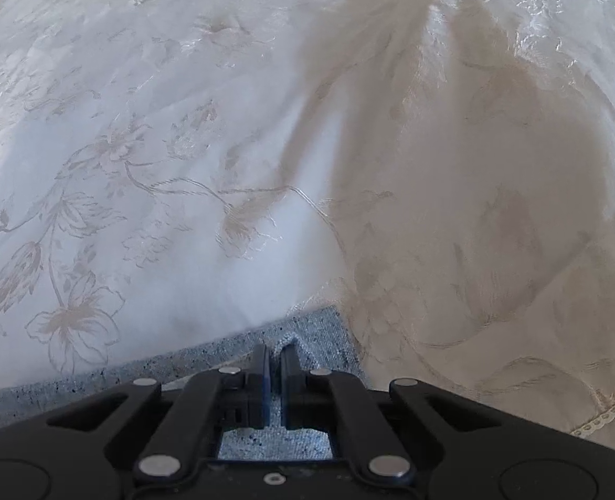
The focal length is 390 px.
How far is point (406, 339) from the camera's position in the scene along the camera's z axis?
20.0 centimetres

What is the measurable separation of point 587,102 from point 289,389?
194 mm

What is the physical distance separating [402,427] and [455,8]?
27.2 centimetres

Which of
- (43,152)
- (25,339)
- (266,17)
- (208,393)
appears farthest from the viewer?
(266,17)

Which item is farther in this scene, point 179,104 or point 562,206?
point 179,104

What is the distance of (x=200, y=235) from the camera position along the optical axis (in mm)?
250

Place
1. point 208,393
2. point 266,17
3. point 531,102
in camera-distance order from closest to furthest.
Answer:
point 208,393 < point 531,102 < point 266,17

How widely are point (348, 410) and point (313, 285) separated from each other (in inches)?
5.98

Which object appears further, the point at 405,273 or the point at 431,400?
the point at 405,273

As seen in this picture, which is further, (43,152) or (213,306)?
(43,152)

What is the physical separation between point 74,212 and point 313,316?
0.683 feet

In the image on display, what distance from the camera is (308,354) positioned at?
0.672 ft

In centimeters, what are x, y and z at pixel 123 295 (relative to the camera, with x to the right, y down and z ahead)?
(-11.8, 2.9, 23.1)

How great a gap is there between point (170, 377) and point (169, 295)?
5.2 cm

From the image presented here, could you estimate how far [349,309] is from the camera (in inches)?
8.60

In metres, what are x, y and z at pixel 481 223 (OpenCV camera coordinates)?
(0.092, -0.014, 0.191)

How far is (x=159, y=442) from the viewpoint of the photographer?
0.059 metres

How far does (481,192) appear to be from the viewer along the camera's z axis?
193 millimetres

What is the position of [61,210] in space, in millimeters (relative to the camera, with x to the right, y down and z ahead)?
(-202, -34, 276)

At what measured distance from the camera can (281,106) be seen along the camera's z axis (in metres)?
0.303

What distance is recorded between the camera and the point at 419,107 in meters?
0.227

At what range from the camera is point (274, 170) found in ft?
0.884
